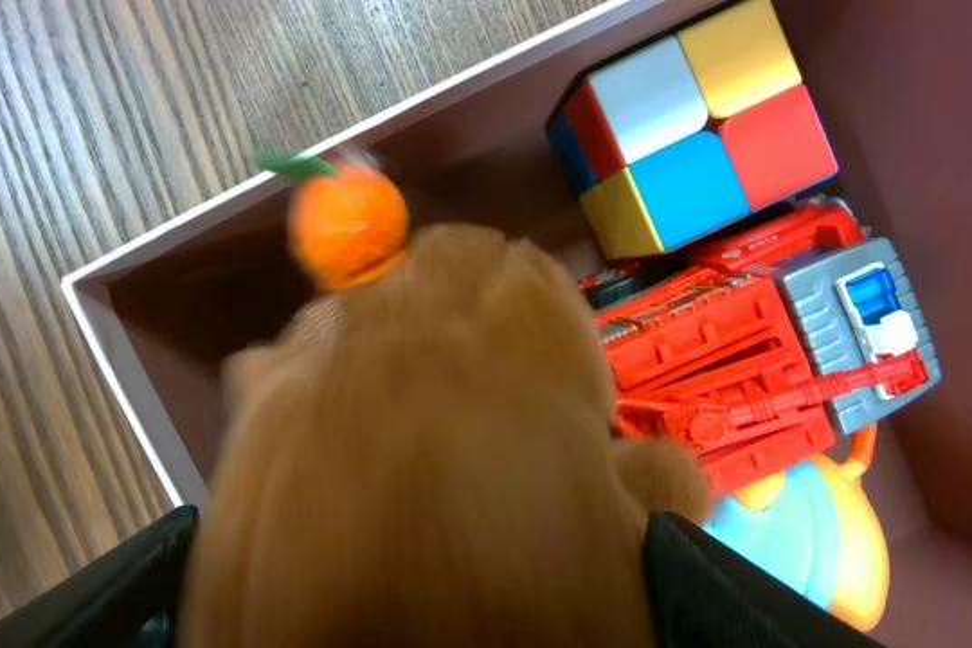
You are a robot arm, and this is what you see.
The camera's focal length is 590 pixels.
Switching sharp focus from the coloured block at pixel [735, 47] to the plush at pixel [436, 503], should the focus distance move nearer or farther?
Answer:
nearer
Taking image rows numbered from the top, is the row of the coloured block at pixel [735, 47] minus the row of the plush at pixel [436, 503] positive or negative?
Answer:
negative
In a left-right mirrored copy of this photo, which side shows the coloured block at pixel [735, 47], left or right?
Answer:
left
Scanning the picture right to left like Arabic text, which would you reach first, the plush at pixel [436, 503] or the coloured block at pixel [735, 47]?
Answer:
the coloured block
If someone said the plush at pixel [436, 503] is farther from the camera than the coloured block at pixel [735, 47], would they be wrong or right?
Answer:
wrong
